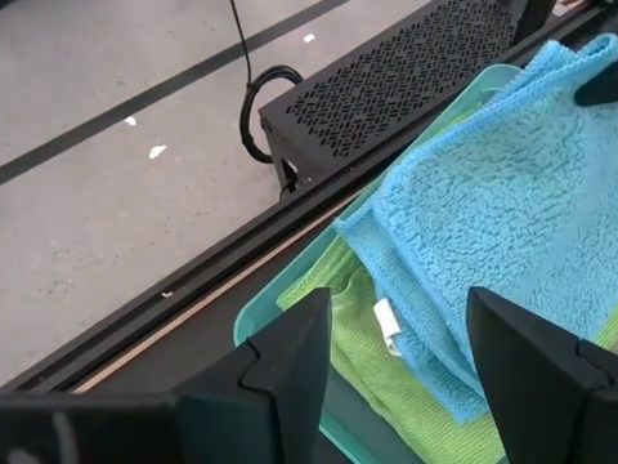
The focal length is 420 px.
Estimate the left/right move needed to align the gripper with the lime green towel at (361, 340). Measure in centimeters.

Left by 1.2 cm

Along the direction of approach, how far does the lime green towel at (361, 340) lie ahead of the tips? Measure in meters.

0.100 m

